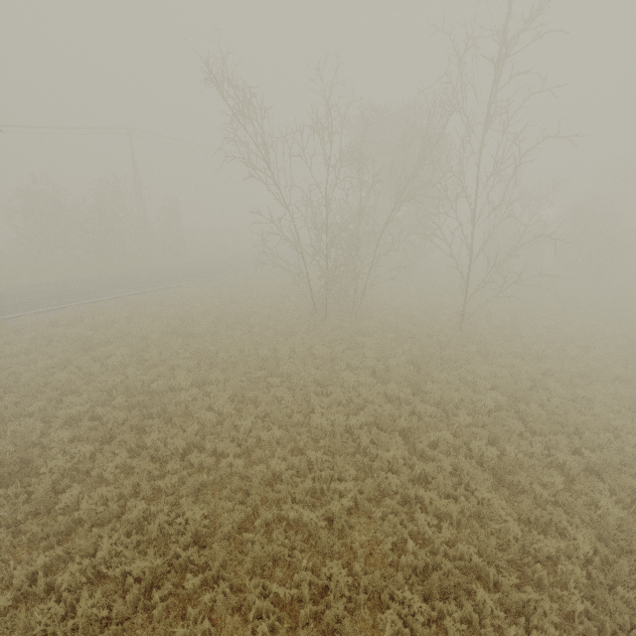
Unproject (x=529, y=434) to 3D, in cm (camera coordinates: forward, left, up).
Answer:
(982, -652, -361)

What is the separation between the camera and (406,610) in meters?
5.57

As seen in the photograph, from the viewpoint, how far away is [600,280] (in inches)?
1089

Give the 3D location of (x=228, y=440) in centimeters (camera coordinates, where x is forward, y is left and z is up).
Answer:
(907, 257, -350)

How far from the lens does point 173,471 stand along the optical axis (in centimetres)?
848

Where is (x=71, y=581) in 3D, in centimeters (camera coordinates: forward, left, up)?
(591, 459, -490)

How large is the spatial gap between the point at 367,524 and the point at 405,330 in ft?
36.5

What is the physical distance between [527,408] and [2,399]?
715 inches

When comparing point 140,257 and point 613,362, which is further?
point 140,257

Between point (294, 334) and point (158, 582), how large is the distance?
1148 cm

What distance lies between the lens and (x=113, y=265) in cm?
2903

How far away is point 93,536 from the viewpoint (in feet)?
22.1

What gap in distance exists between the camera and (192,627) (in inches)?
209

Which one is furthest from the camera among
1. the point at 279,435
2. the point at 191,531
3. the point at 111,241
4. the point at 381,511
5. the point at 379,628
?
the point at 111,241

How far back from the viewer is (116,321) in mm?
17266

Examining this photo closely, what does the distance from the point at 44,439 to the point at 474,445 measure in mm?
12325

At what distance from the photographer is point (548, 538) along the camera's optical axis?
22.9 ft

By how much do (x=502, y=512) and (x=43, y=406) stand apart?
13.8 metres

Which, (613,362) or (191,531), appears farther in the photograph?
(613,362)

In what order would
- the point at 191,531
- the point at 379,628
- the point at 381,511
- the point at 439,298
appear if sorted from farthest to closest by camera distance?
the point at 439,298 → the point at 381,511 → the point at 191,531 → the point at 379,628

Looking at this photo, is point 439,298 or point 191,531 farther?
point 439,298
